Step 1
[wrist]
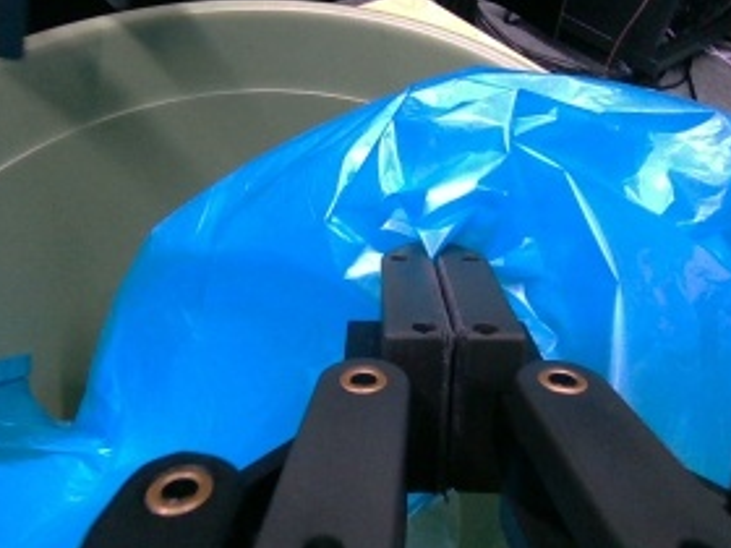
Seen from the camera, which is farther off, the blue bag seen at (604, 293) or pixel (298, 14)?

pixel (298, 14)

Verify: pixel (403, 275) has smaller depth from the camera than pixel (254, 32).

yes

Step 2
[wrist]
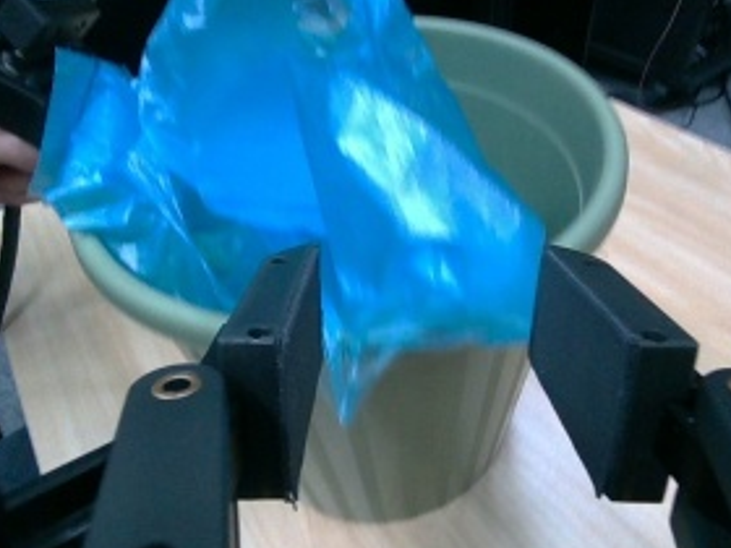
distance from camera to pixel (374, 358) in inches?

6.2

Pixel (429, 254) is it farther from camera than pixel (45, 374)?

no

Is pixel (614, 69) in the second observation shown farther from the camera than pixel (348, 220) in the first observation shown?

yes

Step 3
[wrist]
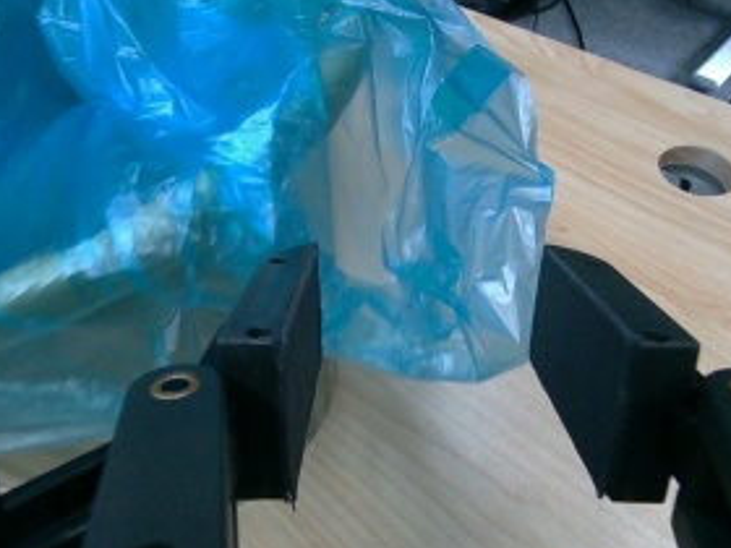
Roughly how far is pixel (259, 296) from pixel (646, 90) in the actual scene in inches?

17.4

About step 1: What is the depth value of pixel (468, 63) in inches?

7.1

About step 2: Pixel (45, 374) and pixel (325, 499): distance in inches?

9.4

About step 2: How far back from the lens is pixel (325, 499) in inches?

11.6

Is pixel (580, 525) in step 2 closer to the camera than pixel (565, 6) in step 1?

yes

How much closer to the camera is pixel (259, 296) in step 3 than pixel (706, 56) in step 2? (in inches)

60.1

